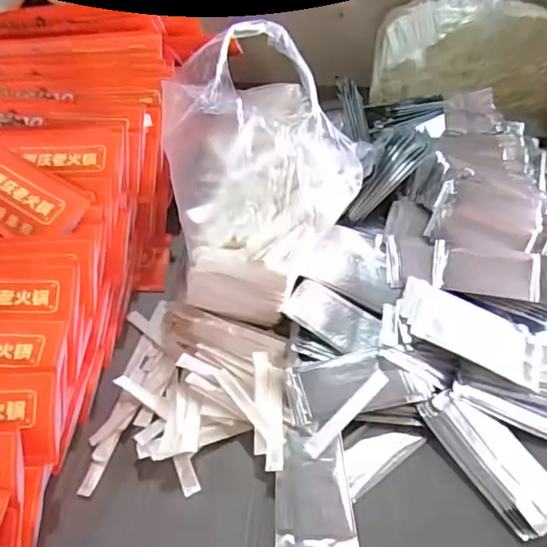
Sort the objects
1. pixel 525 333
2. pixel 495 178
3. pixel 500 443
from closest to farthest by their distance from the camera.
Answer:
pixel 500 443 → pixel 525 333 → pixel 495 178

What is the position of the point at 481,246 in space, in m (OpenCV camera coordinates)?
(0.207, -0.026, 0.527)

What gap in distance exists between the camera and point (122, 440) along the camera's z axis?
1.486 feet

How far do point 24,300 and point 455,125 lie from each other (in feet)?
1.512

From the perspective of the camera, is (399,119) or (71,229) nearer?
(71,229)

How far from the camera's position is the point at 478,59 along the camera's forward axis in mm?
690

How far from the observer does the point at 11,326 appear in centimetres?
43.4

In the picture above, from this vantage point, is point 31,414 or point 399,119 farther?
point 399,119

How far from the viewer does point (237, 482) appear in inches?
16.99

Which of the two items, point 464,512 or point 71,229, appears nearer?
point 464,512

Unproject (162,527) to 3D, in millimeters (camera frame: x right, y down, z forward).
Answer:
(-86, 197, 409)

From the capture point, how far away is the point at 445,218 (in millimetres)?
529

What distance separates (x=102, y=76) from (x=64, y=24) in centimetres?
10.3

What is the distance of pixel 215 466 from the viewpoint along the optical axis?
44.1cm

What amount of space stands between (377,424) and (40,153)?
16.03 inches

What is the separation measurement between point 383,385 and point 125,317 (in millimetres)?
265

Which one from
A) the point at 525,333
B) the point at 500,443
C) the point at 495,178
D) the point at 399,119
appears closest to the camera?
the point at 500,443

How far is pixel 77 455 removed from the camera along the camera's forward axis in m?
0.447

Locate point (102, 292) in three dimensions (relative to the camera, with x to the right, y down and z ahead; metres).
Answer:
(-0.159, 0.018, 0.491)

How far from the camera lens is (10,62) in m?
0.578

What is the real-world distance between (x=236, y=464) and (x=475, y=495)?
19.3 cm

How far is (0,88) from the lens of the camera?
56.2 cm

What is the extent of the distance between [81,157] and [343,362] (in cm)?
31.7
